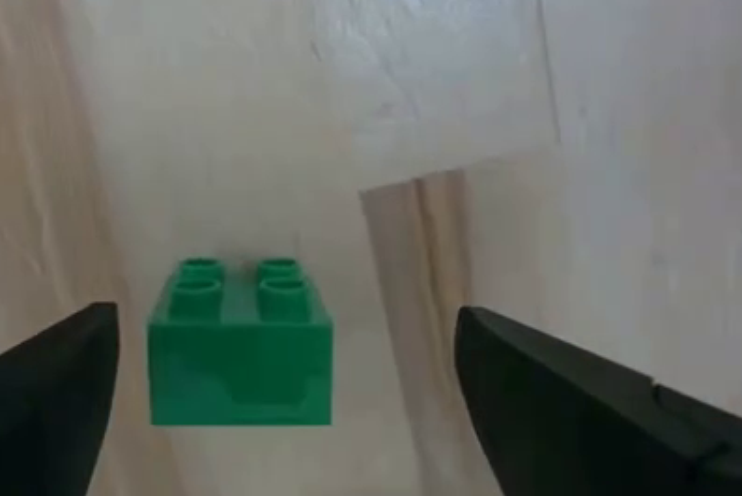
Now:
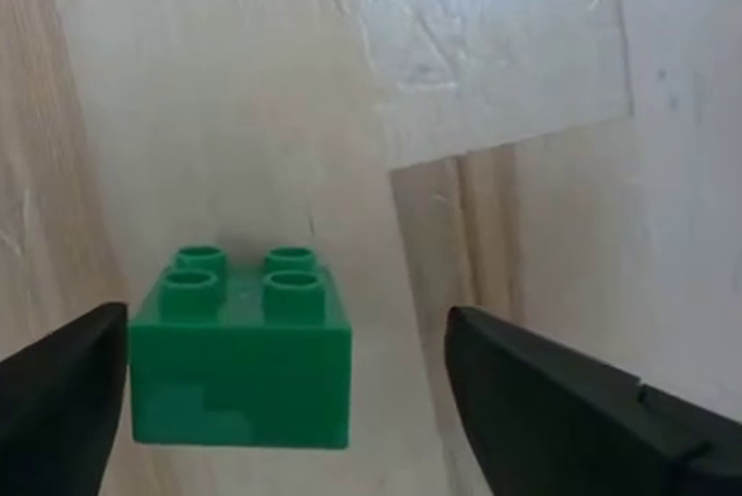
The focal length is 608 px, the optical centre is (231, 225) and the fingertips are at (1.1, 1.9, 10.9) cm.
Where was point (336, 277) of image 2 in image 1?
[318, 282]
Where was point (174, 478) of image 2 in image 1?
[177, 457]
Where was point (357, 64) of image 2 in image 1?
[333, 104]
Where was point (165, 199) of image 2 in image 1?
[168, 218]
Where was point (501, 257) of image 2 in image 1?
[456, 263]
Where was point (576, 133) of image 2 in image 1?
[515, 158]
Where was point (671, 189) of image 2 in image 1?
[592, 206]
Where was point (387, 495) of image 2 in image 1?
[365, 467]
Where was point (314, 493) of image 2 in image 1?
[301, 467]
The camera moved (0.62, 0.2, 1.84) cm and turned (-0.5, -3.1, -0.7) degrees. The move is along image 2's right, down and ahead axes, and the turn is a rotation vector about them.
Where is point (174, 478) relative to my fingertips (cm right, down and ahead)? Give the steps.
In image 1: (177, 457)
Lens distortion: small
With the camera's turn undone = (177, 457) rotated by (0.5, 3.1, 0.7) degrees = (207, 450)
Disparity in x = 207 − 174 = 33 px
Pixels from centre = 207 − 231 = -24 px
Depth = (focal length × move right − pixels from centre × move ahead) / disparity = (608 × 0.62 − (-24) × 1.84) / 33 = (376.96 − (-44.16)) / 33 = 421.12 / 33 = 12.8 cm
Right of the camera = (x − centre x) × depth / focal length = (174 − 231) × 12.8 / 608 = -1.2 cm
Down from the camera = (y − centre y) × depth / focal length = (478 − 225) × 12.8 / 608 = 5.3 cm
From the fingertips = (right, down, depth) − fingertips = (-1.2, 5.3, 12.8) − (1.1, 1.9, 10.9) = (-2.3, 3.4, 1.9) cm
If I closed now, would that point be between the fingertips? no
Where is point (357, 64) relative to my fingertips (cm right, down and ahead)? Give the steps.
In image 1: (333, 104)
Lens distortion: small
With the camera's turn undone = (333, 104) rotated by (0.5, 3.1, 0.7) degrees = (369, 99)
Disparity in y = 99 − 64 = 35 px
Pixels from centre = 99 − 225 = -126 px
Depth = (focal length × move down − pixels from centre × move ahead) / disparity = (608 × 0.2 − (-126) × 1.84) / 35 = (121.6 − (-231.84)) / 35 = 353.44 / 35 = 10.1 cm
Right of the camera = (x − centre x) × depth / focal length = (357 − 231) × 10.1 / 608 = 2.1 cm
Down from the camera = (y − centre y) × depth / focal length = (64 − 225) × 10.1 / 608 = -2.7 cm
From the fingertips = (right, down, depth) − fingertips = (2.1, -2.7, 10.1) − (1.1, 1.9, 10.9) = (1.0, -4.6, -0.8) cm
If I closed now, would that point be between the fingertips? no
